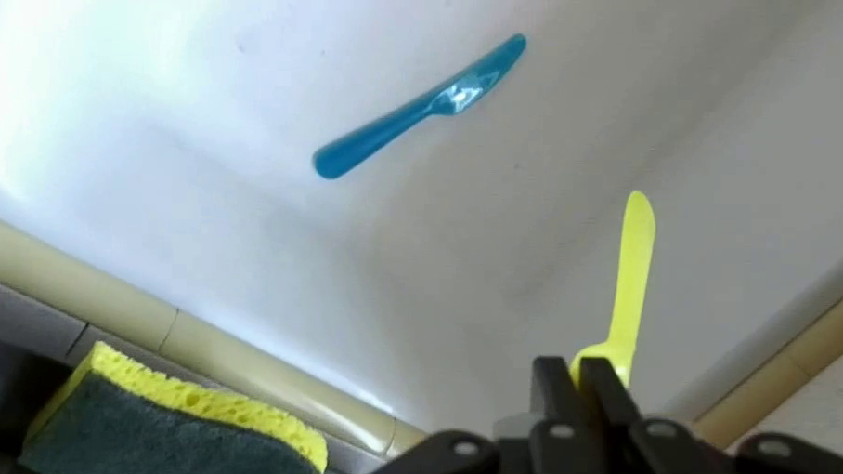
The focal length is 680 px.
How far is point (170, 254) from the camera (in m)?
0.378
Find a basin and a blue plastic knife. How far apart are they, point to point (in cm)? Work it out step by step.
Basin: pixel (403, 275), depth ≈ 55.8 cm
Blue plastic knife: pixel (421, 108), depth ≈ 48.9 cm
Difference across the image ≈ 11.5 cm
Depth difference = 55.8 − 48.9 = 6.9 cm
Total distance = √(difference across the image² + depth difference²) = √(11.5² + 6.9²) = 13.4 cm
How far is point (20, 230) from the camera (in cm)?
33.0
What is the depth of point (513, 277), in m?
0.591
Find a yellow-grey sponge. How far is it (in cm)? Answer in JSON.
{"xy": [174, 441], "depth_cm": 30.1}
